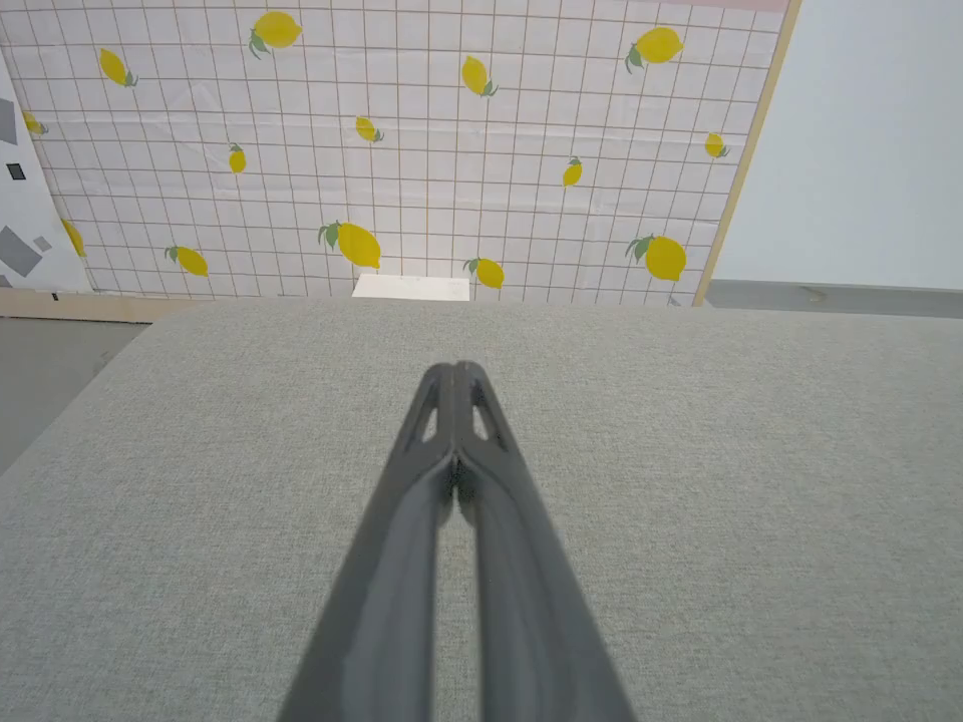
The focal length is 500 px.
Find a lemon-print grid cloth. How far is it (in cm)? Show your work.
Location: (451, 187)
Edges: (38, 152), (741, 152)
Span in the image = 741 - 38 = 703 px
Physical span ≈ 125.9 cm
Depth = focal length · physical span / span in the image = 500 · 125.9 / 703 = 89.5 cm
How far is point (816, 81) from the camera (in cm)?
91.9
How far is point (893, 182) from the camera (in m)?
1.014
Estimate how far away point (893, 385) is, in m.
0.358
